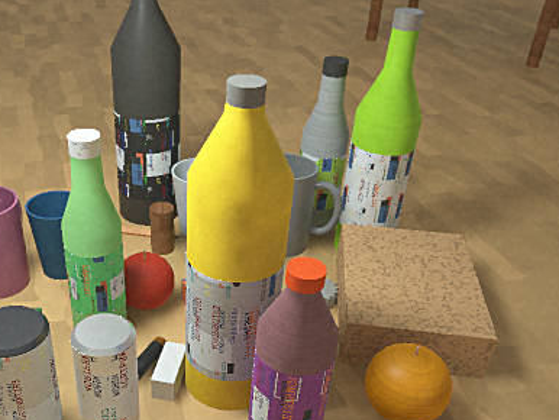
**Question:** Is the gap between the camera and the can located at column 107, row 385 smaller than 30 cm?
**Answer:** nope

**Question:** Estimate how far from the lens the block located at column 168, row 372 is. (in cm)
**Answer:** Estimated at 62.4 cm.

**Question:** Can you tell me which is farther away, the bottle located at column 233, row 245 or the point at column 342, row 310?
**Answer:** The point at column 342, row 310.

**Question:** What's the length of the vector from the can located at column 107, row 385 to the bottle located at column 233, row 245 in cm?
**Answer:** I'd say 15.3 cm.

